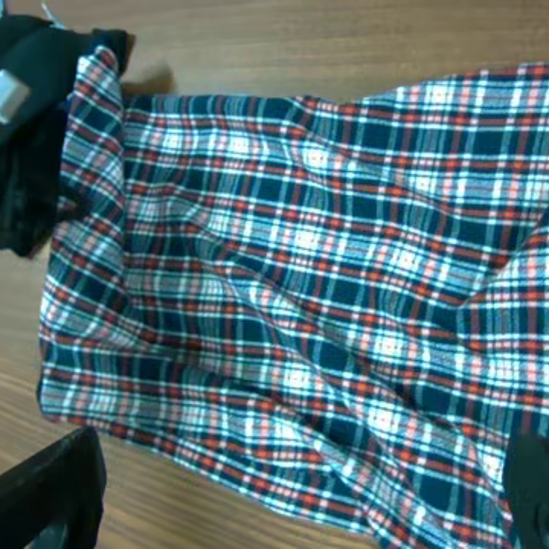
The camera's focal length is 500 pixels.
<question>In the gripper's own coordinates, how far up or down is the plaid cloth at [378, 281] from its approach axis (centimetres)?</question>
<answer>9.9 cm down</answer>
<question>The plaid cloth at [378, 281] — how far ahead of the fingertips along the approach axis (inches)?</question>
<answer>11.3 in</answer>
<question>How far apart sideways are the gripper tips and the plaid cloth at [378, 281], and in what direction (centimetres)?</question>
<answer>4.9 cm to the right</answer>
